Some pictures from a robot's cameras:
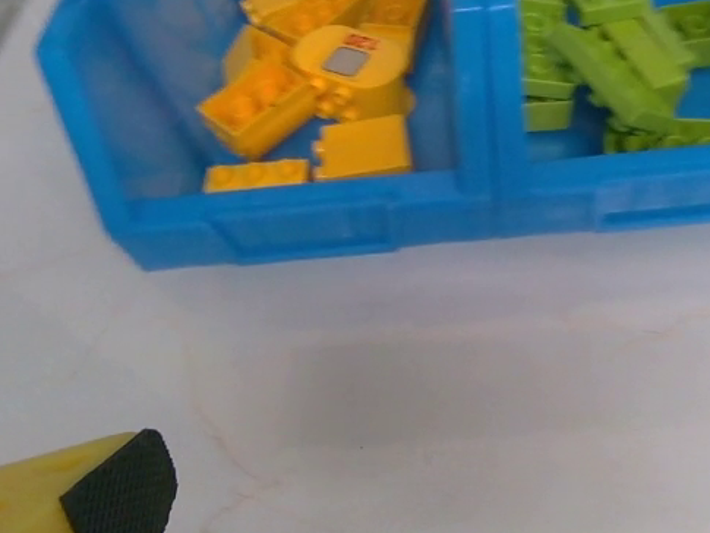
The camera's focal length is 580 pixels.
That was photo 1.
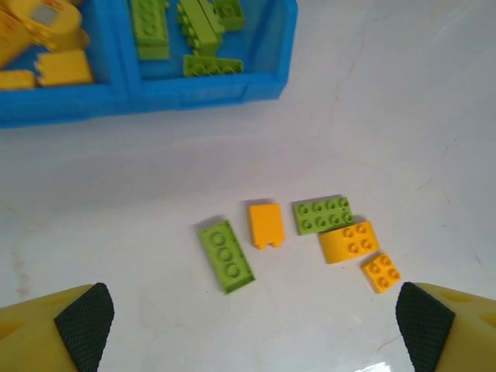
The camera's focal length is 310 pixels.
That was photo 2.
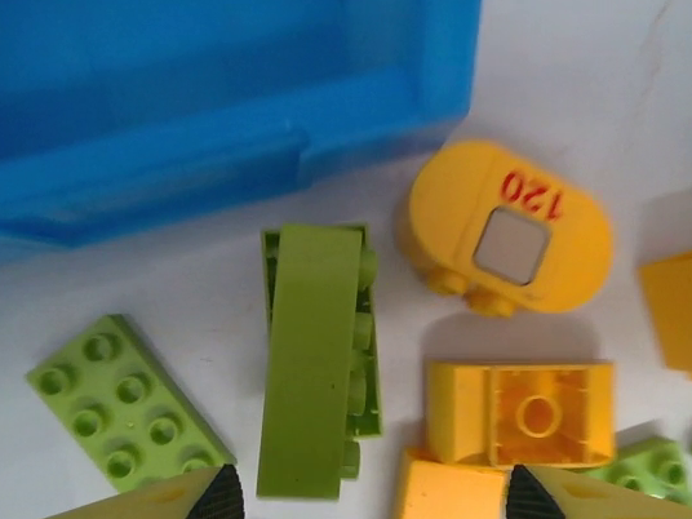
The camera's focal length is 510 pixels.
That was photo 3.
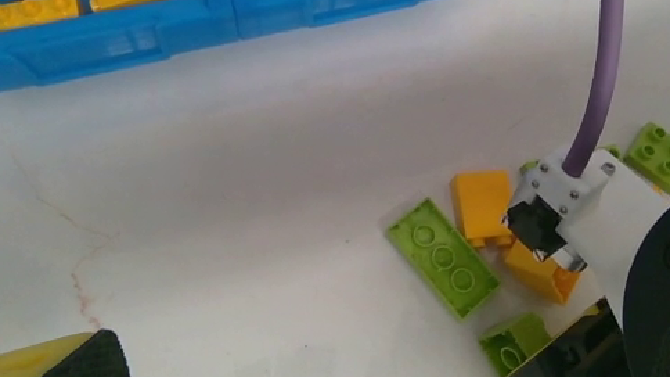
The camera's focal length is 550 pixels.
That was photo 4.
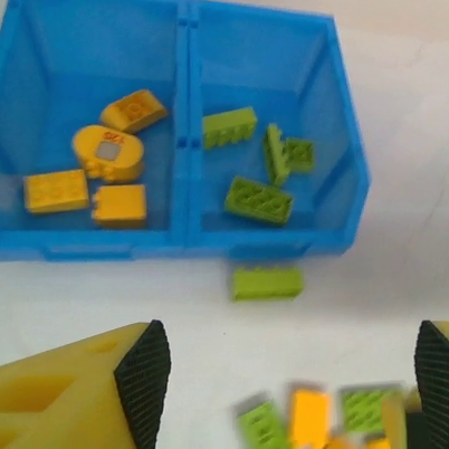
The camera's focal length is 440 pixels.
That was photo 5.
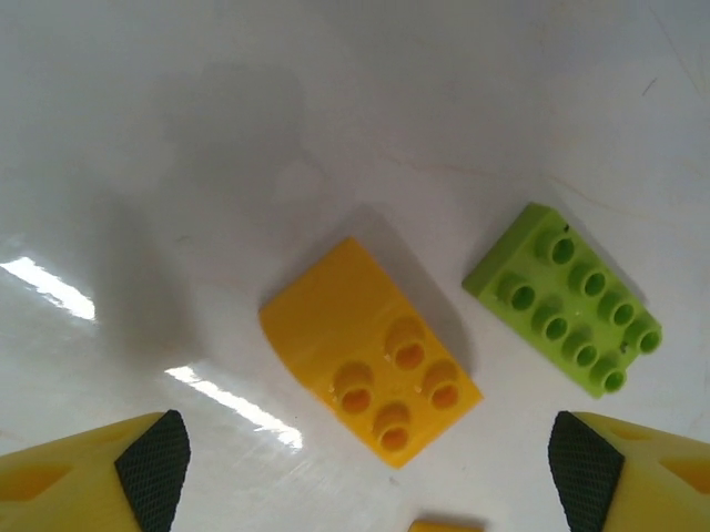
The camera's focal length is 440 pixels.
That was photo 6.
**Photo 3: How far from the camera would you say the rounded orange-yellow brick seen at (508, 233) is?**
about 14.6 cm

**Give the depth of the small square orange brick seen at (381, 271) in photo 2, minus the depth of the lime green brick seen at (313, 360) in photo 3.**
20.0 cm

